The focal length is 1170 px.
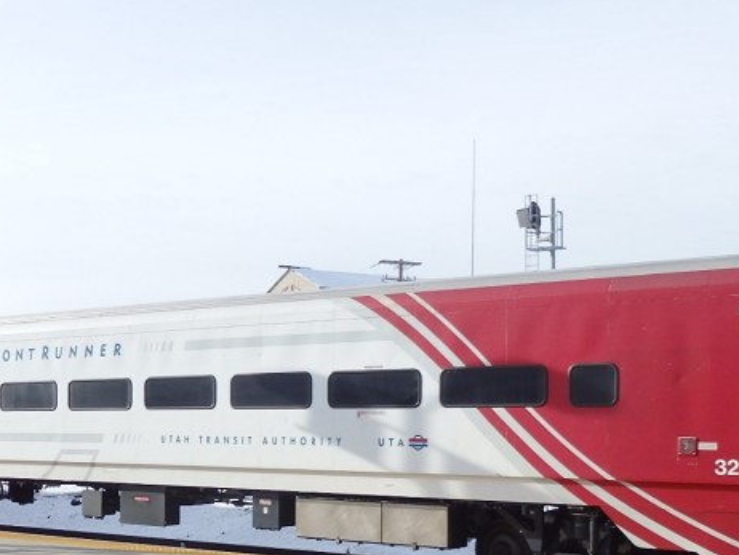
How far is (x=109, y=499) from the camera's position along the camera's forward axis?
1605cm

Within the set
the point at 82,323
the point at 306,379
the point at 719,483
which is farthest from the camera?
the point at 82,323

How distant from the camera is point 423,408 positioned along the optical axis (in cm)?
1276

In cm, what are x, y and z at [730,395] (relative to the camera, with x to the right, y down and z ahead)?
(331, 110, 1088)

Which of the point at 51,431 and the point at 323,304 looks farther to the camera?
the point at 51,431

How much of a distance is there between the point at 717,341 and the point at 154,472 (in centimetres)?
761

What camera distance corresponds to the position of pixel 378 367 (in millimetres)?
13153

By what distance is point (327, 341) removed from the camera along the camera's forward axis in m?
13.6

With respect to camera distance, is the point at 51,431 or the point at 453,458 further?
the point at 51,431

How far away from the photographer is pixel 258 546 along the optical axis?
16348mm

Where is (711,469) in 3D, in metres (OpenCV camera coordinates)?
(3.17, 1.79, 10.91)

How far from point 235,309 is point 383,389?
8.06 ft

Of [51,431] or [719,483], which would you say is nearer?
[719,483]

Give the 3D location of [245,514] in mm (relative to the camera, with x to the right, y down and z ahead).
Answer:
(-2250, 4298, 20876)

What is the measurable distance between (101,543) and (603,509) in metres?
6.89

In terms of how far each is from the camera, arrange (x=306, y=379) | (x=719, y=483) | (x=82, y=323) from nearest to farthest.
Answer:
(x=719, y=483)
(x=306, y=379)
(x=82, y=323)

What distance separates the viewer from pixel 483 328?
1249 cm

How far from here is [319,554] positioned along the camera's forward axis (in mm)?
15412

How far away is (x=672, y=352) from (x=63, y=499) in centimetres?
1577

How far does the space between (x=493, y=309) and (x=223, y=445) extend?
4.06m

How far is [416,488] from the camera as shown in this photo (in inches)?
502

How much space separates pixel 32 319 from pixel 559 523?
28.3 ft

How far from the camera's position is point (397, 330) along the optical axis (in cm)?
1309
